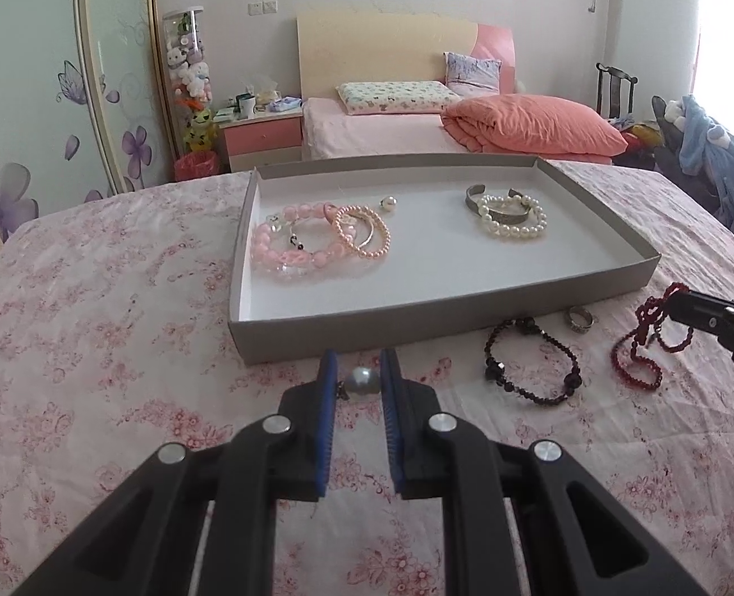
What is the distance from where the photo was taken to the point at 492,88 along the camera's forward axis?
185.8cm

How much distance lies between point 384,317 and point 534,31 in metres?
2.827

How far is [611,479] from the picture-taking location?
12.7 cm

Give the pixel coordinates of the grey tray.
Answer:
[501, 301]

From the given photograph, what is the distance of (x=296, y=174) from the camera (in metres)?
0.318

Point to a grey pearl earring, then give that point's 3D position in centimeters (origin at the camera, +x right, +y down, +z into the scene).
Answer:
(363, 380), at (-0.1, 2.8, 11.6)

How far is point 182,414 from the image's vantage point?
15.9 cm

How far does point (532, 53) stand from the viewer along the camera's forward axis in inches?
74.33

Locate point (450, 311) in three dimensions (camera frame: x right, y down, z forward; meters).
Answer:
(0.045, 0.008, 0.183)

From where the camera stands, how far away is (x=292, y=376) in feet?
0.595

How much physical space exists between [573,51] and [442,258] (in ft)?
9.931

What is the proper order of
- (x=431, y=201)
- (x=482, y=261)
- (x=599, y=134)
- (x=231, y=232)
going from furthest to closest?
(x=599, y=134) > (x=431, y=201) > (x=231, y=232) > (x=482, y=261)

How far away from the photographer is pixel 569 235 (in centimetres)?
28.5

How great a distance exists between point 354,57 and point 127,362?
84.43 inches

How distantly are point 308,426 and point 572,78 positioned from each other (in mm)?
3207

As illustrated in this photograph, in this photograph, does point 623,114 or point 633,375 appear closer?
point 633,375

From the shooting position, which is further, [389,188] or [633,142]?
[633,142]

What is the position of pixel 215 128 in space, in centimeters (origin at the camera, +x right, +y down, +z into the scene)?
(-87.8, -96.6, 167.9)

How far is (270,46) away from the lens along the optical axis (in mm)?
1615
